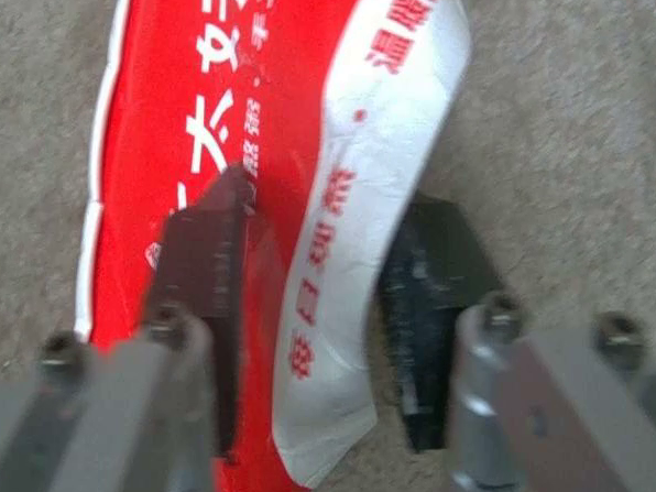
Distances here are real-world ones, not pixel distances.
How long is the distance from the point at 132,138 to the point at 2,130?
8.0 cm

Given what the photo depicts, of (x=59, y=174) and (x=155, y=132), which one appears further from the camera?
(x=59, y=174)

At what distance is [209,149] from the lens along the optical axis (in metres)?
0.13

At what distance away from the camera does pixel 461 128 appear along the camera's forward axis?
19.6 cm

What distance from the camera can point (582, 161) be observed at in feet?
0.67

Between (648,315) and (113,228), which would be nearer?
(113,228)

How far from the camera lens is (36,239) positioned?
18.6cm

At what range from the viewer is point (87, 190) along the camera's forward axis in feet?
0.59

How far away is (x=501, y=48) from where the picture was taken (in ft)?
0.64

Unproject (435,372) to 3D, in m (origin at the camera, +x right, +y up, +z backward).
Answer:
(0.018, -0.017, -0.098)

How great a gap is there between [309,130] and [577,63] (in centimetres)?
12.1

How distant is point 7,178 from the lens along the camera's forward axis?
0.600 feet

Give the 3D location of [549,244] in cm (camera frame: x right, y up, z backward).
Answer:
(7.9, 0.1, -20.5)

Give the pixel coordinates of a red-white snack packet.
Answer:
(258,75)

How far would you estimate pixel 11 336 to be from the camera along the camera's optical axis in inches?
7.46

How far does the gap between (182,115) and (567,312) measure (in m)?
0.15

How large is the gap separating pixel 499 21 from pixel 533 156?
0.04 metres
